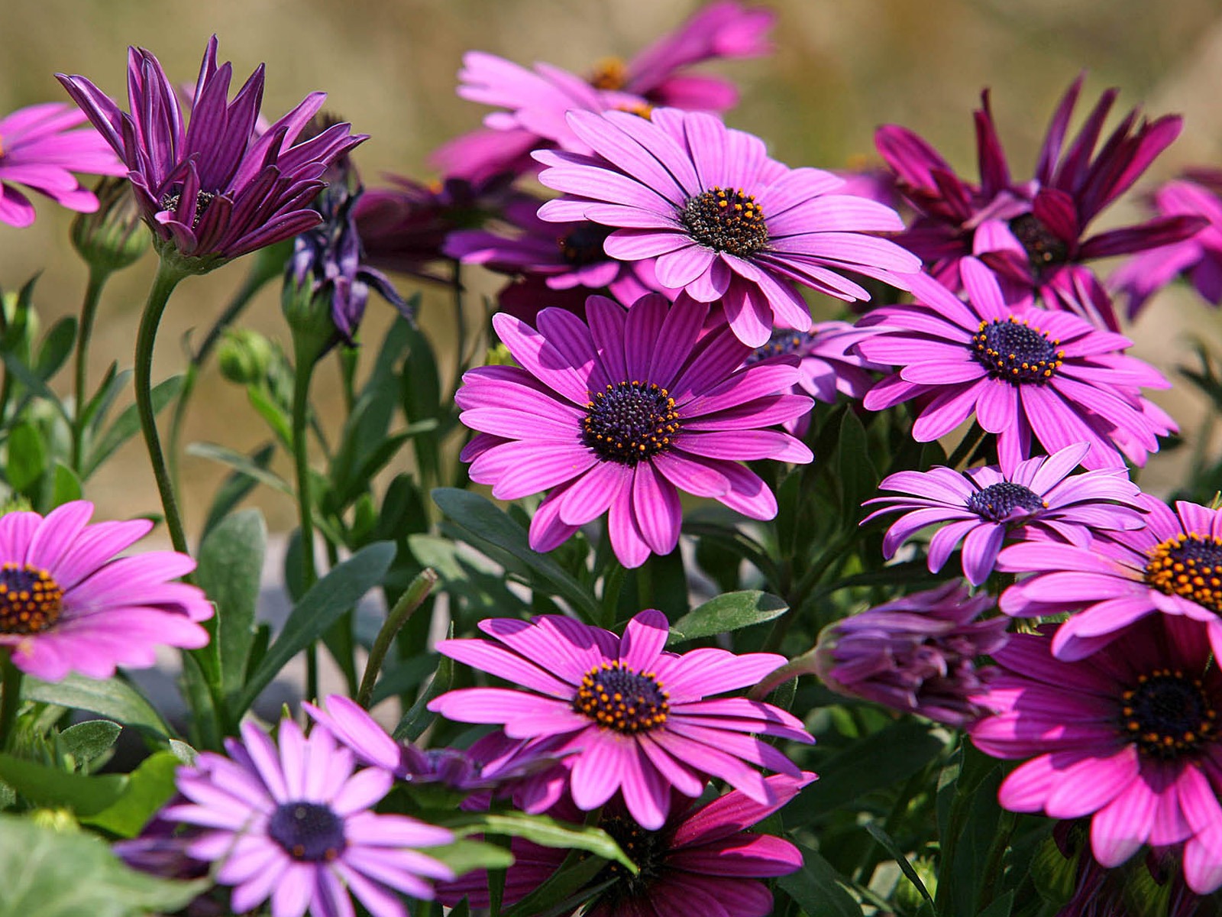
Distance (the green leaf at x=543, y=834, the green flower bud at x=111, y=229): 0.171 meters.
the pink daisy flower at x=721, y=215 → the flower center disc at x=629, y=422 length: 0.045 meters.
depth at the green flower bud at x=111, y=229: 0.379 meters.
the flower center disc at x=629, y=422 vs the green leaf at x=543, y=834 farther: The flower center disc.
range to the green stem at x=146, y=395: 0.313 meters.
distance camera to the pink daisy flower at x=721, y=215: 0.336 meters.
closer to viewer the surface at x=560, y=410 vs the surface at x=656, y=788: The surface at x=656, y=788.
